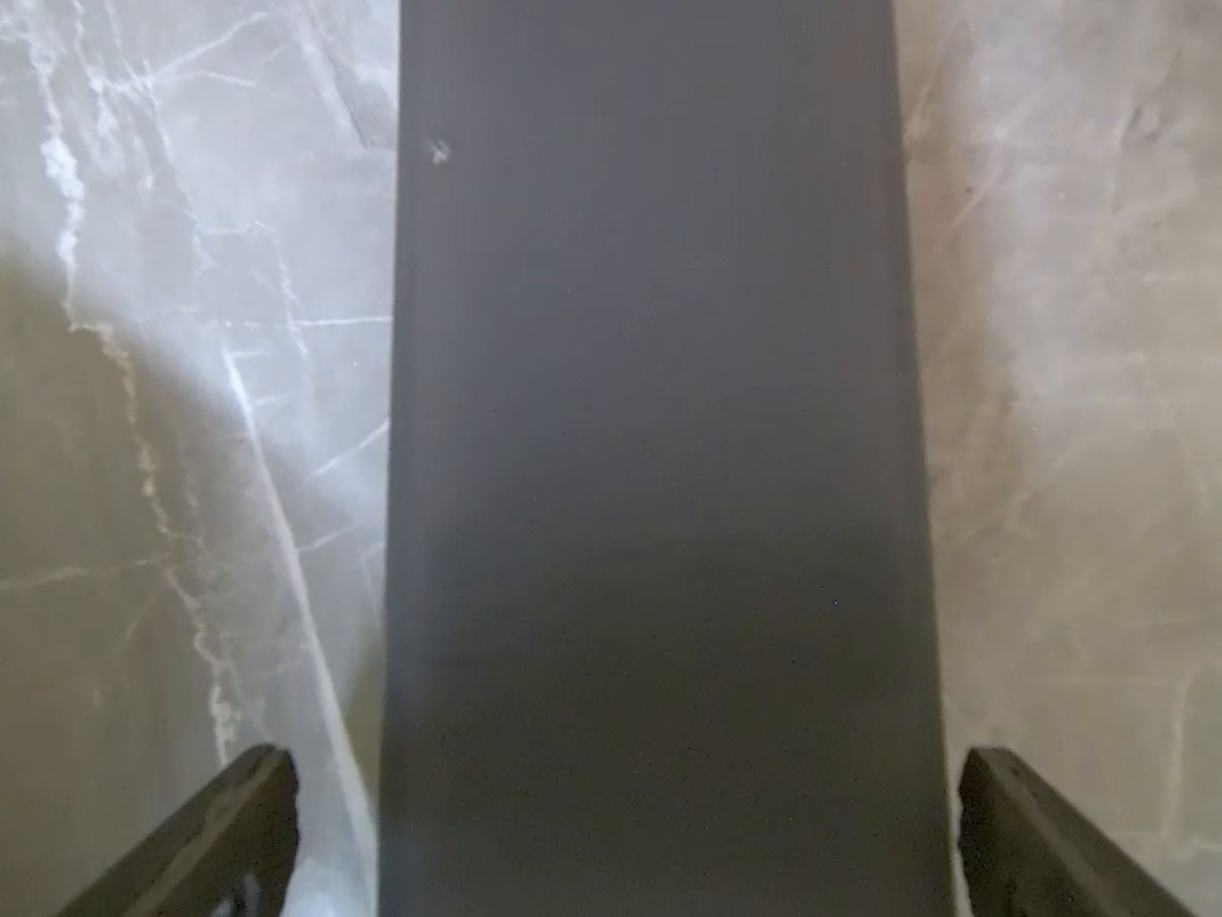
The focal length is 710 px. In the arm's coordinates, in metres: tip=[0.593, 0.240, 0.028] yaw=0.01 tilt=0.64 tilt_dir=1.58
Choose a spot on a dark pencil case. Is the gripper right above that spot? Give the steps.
Dark pencil case: pixel (650, 272)
Spot straight below the gripper: (615, 785)
Gap right in the image ≈ 0.005 m
Gap up in the image ≈ 0.066 m
Image right, in the arm's axes = (cos(yaw), sin(yaw)) = (cos(0.01), sin(0.01)) = (1.000, 0.010)
Image up, in the arm's axes = (-sin(yaw), cos(yaw)) = (-0.010, 1.000)
Move = gap right × image right + gap up × image up = 0.005 × (1.000, 0.010) + 0.066 × (-0.010, 1.000) = (0.004, 0.066) m
Target = tip + move = (0.593, 0.240) + (0.004, 0.066) = (0.597, 0.306) m
Distance to move = √(0.004² + 0.066²) = 0.066 m
Lined up (within 0.02 m)? 0.066 ≥ 0.02, so no
